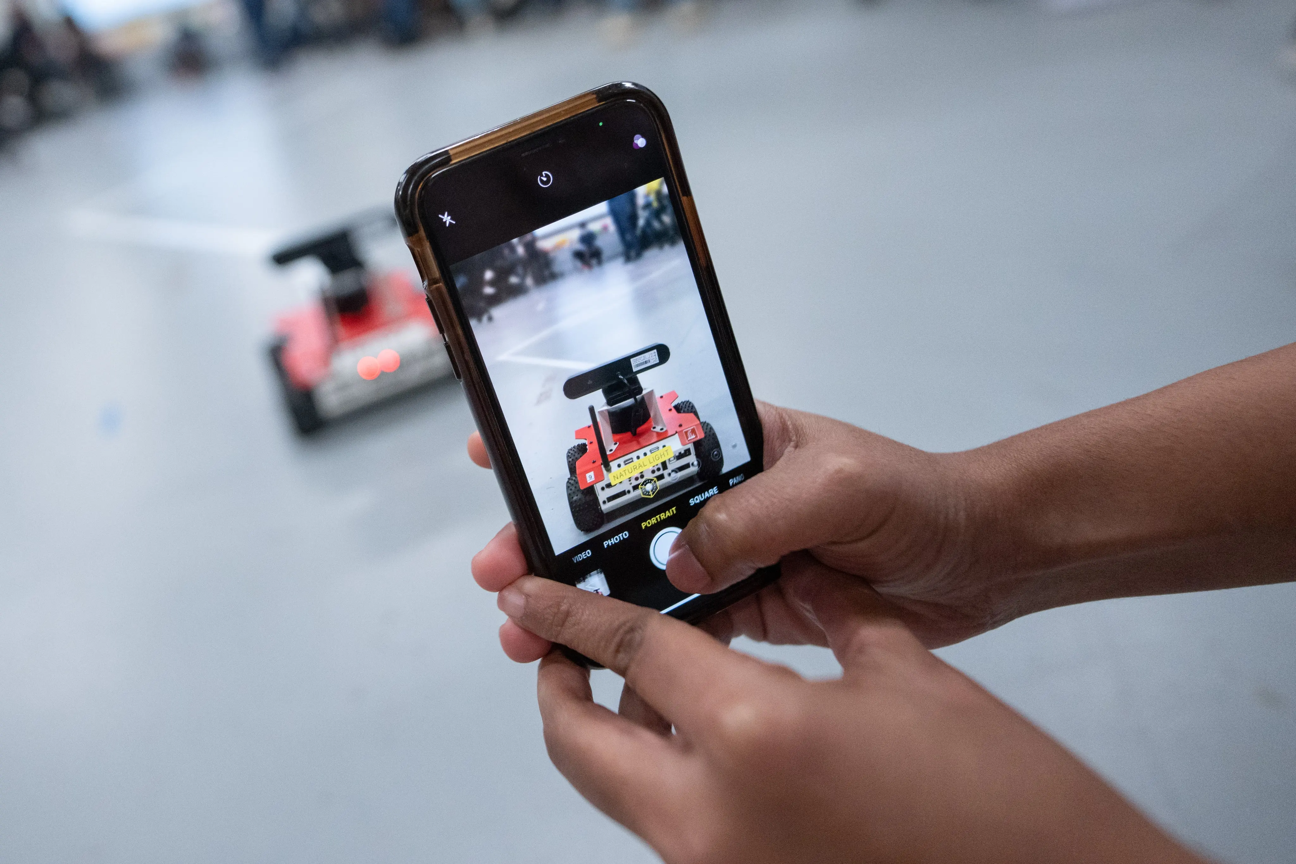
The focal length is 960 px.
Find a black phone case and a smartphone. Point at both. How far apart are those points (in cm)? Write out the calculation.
Black phone case: at (473, 361), depth: about 25.6 cm
Smartphone: at (590, 336), depth: about 27.6 cm
Difference across the image: about 3.1 cm
Depth difference = 27.6 - 25.6 = 2.0 cm
Total distance = sqrt(difference across the image^2 + depth difference^2) = sqrt(3.1^2 + 2.0^2) = 3.7 cm
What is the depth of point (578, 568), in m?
0.272
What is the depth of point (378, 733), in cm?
36.9
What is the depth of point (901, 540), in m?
0.243
